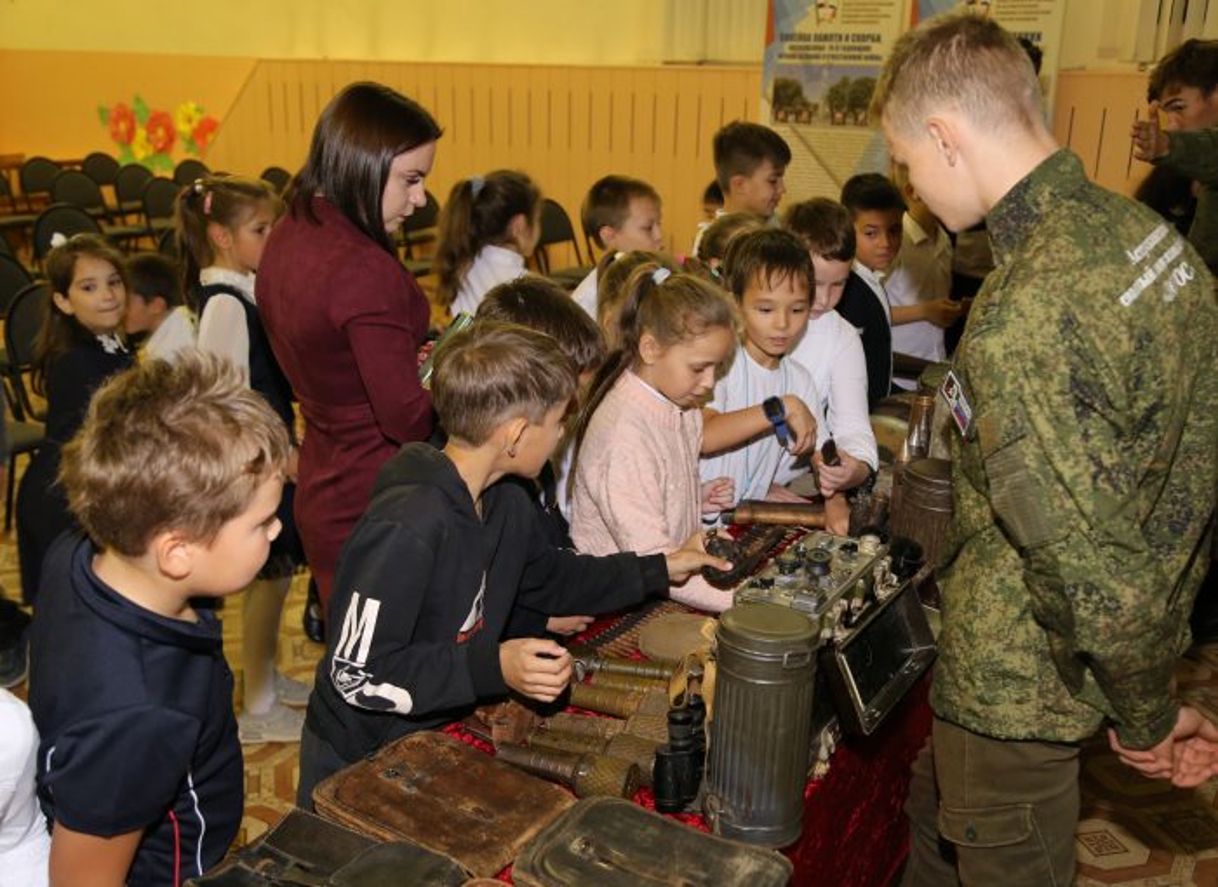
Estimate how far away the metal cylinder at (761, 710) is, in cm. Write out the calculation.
Edge pixels: (768, 603), (752, 843)
Actual span ≈ 32.4 cm
Apparent span = √((768 − 752)² + (843 − 603)²) = 241 px
Focal length ≈ 1040 px
Distance from the camera = focal length × actual span / apparent span = 1040 × 32.4 / 241 = 139.8 cm
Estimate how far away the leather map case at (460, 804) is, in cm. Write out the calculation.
Edge pixels: (313, 806), (574, 799)
Actual span ≈ 35.3 cm
Apparent span = √((574 − 313)² + (806 − 799)²) = 261 px
Distance from the camera = focal length × actual span / apparent span = 1040 × 35.3 / 261 = 140.7 cm
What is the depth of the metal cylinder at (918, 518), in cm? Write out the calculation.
Edge pixels: (936, 458), (927, 563)
Actual span ≈ 20.5 cm
Apparent span = √((936 − 927)² + (563 − 458)²) = 105 px
Distance from the camera = focal length × actual span / apparent span = 1040 × 20.5 / 105 = 203.0 cm
